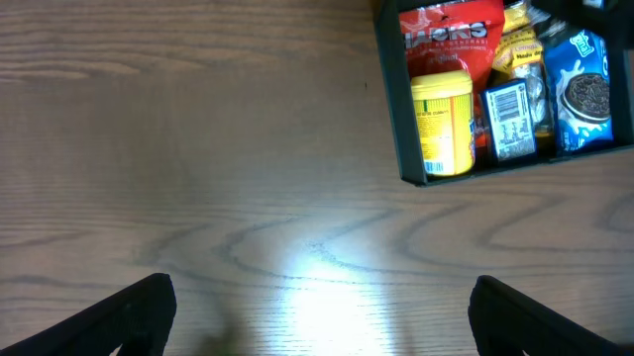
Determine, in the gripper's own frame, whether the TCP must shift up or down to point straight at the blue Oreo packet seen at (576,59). up
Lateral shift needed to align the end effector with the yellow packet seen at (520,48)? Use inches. 7.6 inches to the right
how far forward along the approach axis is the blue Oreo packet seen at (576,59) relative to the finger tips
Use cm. 22.7 centimeters
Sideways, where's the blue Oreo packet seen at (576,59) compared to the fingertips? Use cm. 22.6 centimeters to the right
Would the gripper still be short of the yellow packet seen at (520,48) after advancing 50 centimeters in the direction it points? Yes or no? no
